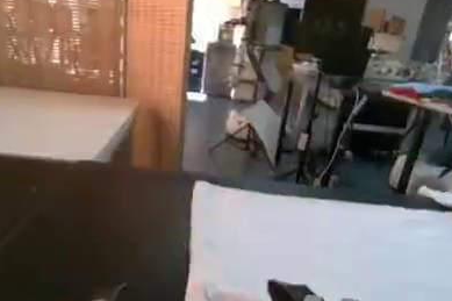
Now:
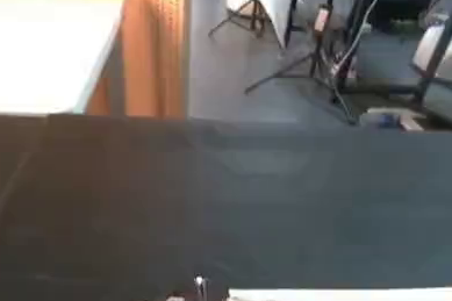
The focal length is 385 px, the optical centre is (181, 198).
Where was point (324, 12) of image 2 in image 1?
[305, 135]
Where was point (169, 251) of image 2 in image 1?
[150, 226]
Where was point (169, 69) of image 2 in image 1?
[167, 159]
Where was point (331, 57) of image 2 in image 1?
[313, 173]
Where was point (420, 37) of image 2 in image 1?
[393, 163]
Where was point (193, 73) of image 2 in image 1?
hidden
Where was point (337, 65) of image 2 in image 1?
[318, 179]
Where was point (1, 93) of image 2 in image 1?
[45, 149]
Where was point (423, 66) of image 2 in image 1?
[395, 184]
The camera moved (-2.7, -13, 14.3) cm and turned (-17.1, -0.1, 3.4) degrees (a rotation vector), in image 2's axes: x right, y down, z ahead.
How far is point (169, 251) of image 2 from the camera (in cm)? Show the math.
Match in image 1: (150, 226)
Lens distortion: small
Without the rotation = (150, 226) rotated by (17.1, 0.1, -3.4) degrees = (148, 111)
Disparity in y = 111 − 251 = -140 px
Pixels from centre = 111 − 198 = -87 px
Depth = (focal length × move down − pixels from centre × move ahead) / disparity = (385 × (-13) − (-87) × 14.3) / (-140) = (-5005 − (-1244.1)) / (-140) = -3760.9 / (-140) = 26.9 cm
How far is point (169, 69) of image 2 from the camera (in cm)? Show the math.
Match in image 1: (167, 159)
Lens distortion: small
Without the rotation = (167, 159) rotated by (17.1, 0.1, -3.4) degrees = (161, 37)
Disparity in y = 37 − 69 = -32 px
Pixels from centre = 37 − 198 = -161 px
Depth = (focal length × move down − pixels from centre × move ahead) / disparity = (385 × (-13) − (-161) × 14.3) / (-32) = (-5005 − (-2302.3)) / (-32) = -2702.7 / (-32) = 84.5 cm
